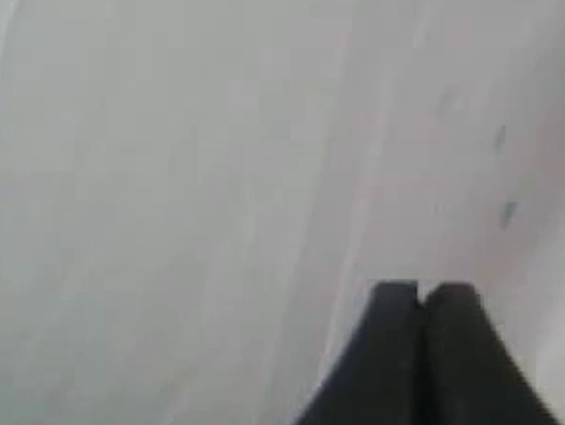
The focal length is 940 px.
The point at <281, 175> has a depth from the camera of 31 in.
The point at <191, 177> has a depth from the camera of 30 in.
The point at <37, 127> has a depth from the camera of 30 in.
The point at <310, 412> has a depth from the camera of 4 in.
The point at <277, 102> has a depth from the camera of 30 in.
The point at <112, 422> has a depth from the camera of 32 in.
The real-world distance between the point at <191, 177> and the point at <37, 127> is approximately 5 in.
